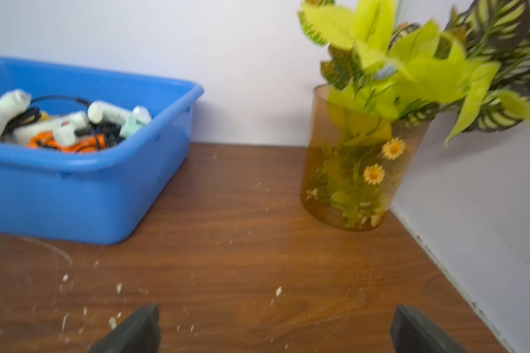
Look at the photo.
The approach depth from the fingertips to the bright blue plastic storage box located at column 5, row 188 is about 15 cm.
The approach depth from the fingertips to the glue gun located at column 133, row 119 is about 34 cm.
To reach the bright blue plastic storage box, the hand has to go left.
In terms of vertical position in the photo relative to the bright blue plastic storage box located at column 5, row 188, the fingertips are further down.
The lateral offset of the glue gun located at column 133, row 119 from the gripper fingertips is 22 cm left.
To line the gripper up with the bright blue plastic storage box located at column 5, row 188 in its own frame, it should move 26 cm left and 3 cm down.
